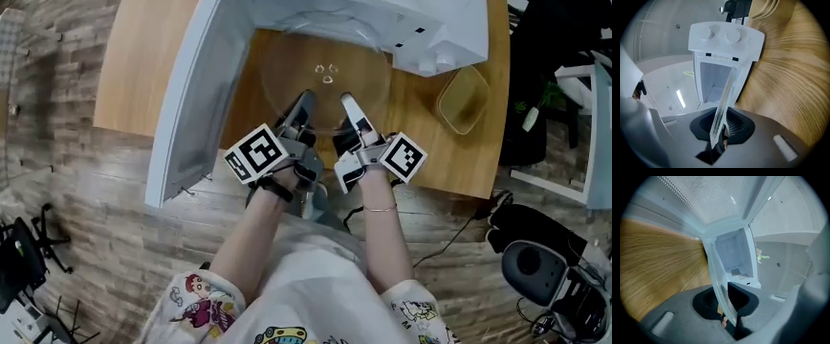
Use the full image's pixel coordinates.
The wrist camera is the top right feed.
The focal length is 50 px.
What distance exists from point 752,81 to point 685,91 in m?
3.945

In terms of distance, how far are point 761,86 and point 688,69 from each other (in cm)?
387.0

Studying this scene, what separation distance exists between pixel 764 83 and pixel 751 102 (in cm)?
8.0

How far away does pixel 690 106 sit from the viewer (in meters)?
3.421

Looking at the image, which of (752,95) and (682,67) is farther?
(682,67)

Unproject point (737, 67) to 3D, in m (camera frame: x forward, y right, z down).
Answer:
(0.175, 0.047, -0.060)

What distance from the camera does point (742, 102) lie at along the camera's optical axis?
0.726 ft

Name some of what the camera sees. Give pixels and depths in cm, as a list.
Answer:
- narrow label strip [723,56]: 16.2 cm
- microwave [718,44]: 11.7 cm

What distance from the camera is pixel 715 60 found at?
0.172 metres

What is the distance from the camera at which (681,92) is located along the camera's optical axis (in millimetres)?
2529

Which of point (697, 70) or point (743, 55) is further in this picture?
point (697, 70)

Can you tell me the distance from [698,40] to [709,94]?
371 mm

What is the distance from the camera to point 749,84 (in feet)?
0.635

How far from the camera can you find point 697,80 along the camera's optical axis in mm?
225

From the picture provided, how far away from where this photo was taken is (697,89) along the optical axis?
254 millimetres

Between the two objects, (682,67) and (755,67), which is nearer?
(755,67)

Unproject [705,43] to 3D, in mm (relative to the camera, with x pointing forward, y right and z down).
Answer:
(117, -57, -116)

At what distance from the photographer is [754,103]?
13.5cm
